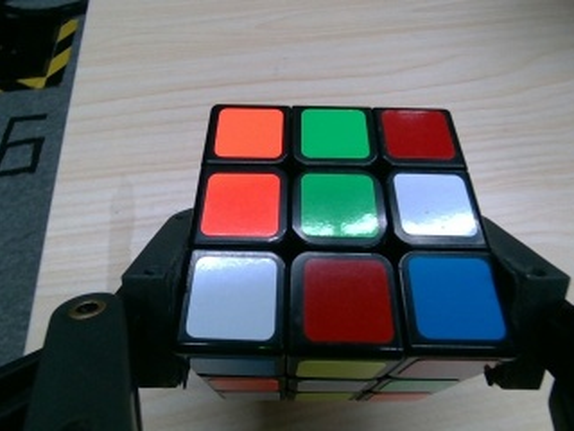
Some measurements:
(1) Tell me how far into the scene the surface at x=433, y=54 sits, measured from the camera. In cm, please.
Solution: Looks like 22.3 cm.
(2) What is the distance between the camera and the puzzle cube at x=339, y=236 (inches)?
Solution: That's 2.6 in.
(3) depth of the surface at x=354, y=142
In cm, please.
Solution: It's about 7.5 cm away.
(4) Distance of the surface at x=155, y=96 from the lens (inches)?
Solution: It's about 8.0 in away.
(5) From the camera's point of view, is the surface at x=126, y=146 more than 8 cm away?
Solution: yes
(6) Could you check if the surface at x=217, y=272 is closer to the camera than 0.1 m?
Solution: yes
